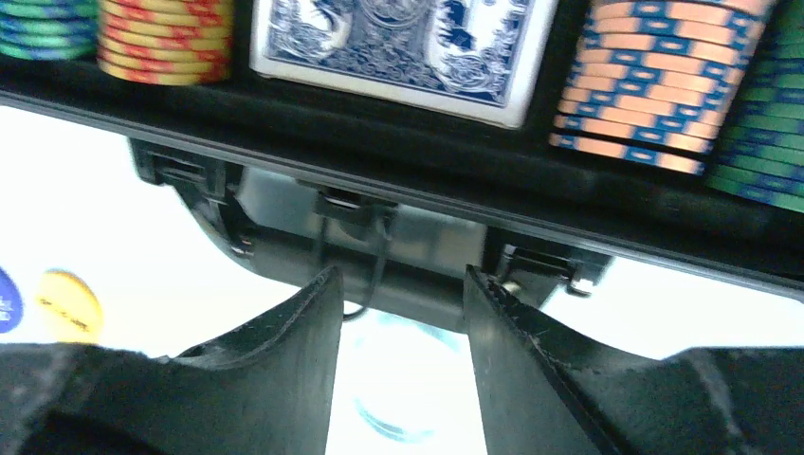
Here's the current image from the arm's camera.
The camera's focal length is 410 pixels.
[request] Would a move to the left bring the gripper in line with the yellow BIG BLIND button? Answer yes or no.
[reply] Yes.
[request] How much reach is still needed along the approach axis to get level with the yellow BIG BLIND button, in millimetres? No need to be exact.
[reply] 28
